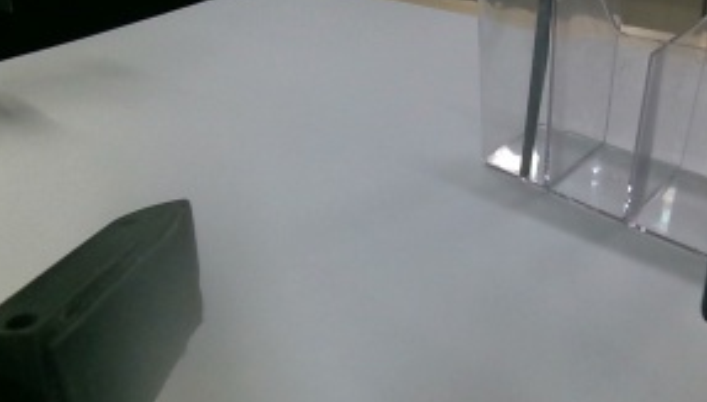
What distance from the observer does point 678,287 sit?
19.3cm

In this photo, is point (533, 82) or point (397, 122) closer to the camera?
point (533, 82)

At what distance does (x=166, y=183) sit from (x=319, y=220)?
0.344ft

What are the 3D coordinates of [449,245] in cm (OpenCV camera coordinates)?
(4.3, 1.9, 23.4)

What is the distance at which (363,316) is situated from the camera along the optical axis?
0.209 meters

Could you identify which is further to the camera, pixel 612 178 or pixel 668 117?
pixel 612 178

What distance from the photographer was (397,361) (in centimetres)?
18.9

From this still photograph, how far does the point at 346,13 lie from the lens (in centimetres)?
54.0

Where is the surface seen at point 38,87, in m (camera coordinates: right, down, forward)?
(-0.268, -0.097, 0.479)

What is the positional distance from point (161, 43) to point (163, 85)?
121mm

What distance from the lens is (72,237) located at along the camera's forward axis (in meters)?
0.284

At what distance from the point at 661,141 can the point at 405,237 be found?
11.3 cm

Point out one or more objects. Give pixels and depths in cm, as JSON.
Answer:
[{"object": "organiser", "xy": [658, 85], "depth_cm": 18.5}]

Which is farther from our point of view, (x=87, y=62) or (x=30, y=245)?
(x=87, y=62)

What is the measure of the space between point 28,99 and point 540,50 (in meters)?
0.421

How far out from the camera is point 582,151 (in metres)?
0.226

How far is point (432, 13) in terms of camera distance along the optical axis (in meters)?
0.504

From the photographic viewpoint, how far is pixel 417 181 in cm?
27.9
